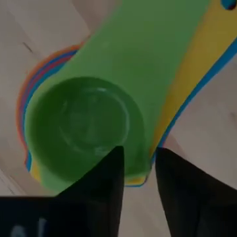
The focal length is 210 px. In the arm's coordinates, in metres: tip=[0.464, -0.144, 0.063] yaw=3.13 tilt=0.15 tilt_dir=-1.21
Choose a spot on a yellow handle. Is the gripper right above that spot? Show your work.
Yellow handle: pixel (221, 39)
Going straight down, the gripper lands at: (143, 155)
Error right in the image: about 0.035 m
Error up in the image: about 0.058 m
Image right, in the arm's axes = (cos(yaw), sin(yaw)) = (cos(3.13), sin(3.13)) = (-1.000, 0.012)
Image up, in the arm's axes = (-sin(yaw), cos(yaw)) = (-0.012, -1.000)
Move = error right * image right + error up * image up = 0.035 * (-1.000, 0.012) + 0.058 * (-0.012, -1.000) = (-0.036, -0.058) m
New position = tip + move = (0.464, -0.144) + (-0.036, -0.058) = (0.428, -0.202) m
Distance to move = sqrt((-0.036)^2 + (-0.058)^2) = 0.068 m
Lined up (within 0.02 m)? 0.068 >= 0.02, so no
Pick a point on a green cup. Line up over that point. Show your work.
Green cup: pixel (84, 128)
Going straight down, the gripper lands at: (143, 155)
Error right in the image: about -0.036 m
Error up in the image: about 0.010 m
Image right, in the arm's axes = (cos(yaw), sin(yaw)) = (cos(3.13), sin(3.13)) = (-1.000, 0.012)
Image up, in the arm's axes = (-sin(yaw), cos(yaw)) = (-0.012, -1.000)
Move = error right * image right + error up * image up = -0.036 * (-1.000, 0.012) + 0.010 * (-0.012, -1.000) = (0.036, -0.010) m
New position = tip + move = (0.464, -0.144) + (0.036, -0.010) = (0.500, -0.154) m
Distance to move = sqrt(0.036^2 + (-0.010)^2) = 0.037 m
Lined up to begin with (within 0.02 m)? 0.037 >= 0.02, so no
